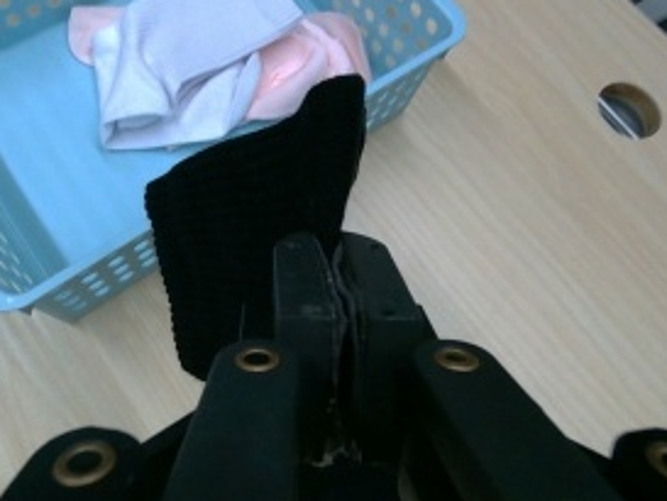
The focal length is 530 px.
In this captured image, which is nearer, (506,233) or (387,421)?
(387,421)

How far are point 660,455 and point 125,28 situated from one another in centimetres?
35.8

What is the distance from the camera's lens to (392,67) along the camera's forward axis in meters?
0.365

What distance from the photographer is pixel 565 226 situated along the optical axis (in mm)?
377

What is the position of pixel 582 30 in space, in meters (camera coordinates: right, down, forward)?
(0.196, -0.174, 0.437)

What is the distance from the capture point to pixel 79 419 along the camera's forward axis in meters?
0.279

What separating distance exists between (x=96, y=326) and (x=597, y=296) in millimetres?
316

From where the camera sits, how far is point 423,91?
391mm

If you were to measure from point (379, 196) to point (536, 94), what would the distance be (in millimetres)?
153

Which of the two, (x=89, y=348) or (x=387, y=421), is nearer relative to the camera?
(x=387, y=421)

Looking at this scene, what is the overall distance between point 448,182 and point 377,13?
0.397 ft

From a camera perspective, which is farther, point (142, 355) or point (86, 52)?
point (86, 52)

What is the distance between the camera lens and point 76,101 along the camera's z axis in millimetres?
335

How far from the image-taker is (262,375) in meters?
0.069

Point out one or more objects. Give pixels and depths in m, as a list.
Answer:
- white cloth [191,52]: 0.332 m
- pink cloth [309,59]: 0.354 m

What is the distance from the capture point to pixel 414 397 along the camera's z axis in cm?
7.4

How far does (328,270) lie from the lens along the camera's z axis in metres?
0.098

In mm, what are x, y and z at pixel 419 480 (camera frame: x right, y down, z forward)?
(12, 32, 75)
